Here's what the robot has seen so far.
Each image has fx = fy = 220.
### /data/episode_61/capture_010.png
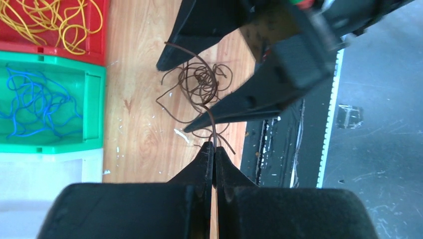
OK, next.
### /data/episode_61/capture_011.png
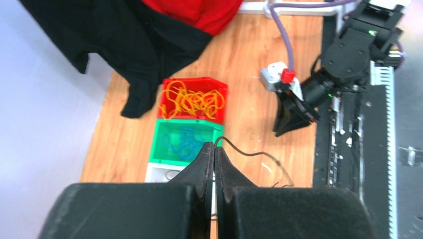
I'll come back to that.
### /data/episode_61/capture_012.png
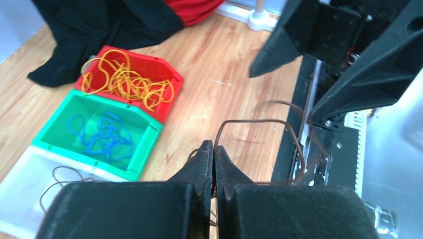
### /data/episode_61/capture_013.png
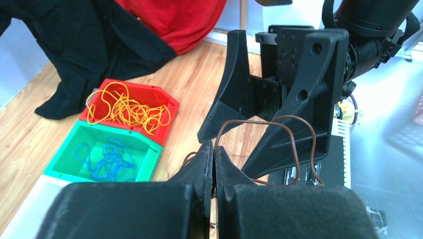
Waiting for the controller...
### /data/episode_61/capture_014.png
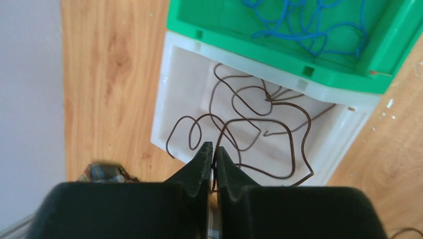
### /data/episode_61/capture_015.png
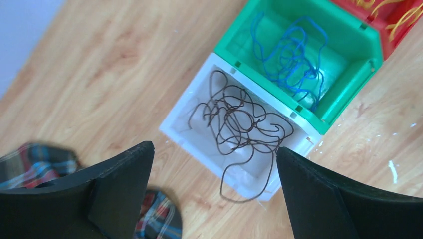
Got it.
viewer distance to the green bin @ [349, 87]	27.1 centimetres
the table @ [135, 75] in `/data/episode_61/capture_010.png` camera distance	34.9 centimetres
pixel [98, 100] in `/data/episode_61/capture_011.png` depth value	75.2 centimetres
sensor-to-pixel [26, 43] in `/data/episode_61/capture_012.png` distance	56.5 centimetres
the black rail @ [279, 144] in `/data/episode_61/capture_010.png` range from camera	39.8 centimetres
